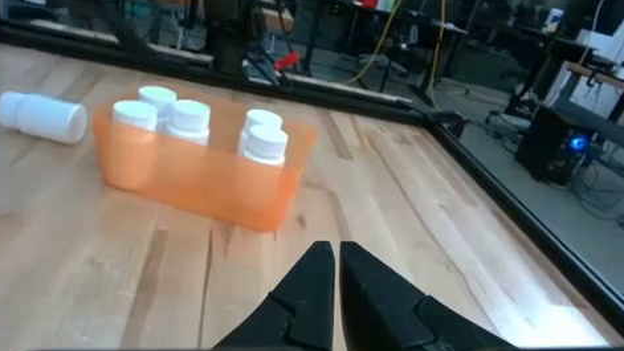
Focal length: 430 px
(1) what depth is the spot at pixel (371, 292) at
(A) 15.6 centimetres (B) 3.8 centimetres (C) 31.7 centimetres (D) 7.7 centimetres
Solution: D
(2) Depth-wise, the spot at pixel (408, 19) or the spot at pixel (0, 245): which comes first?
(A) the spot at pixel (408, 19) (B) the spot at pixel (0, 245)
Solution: B
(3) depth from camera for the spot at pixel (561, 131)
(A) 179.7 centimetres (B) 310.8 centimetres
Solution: B
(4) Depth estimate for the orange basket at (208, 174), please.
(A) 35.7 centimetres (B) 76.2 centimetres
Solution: A
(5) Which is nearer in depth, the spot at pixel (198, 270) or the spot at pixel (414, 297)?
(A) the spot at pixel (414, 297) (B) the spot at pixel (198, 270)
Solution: A
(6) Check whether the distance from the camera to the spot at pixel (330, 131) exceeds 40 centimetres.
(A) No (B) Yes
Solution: B
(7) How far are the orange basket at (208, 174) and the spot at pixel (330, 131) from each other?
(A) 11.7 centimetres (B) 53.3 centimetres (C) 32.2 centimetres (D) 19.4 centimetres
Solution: C
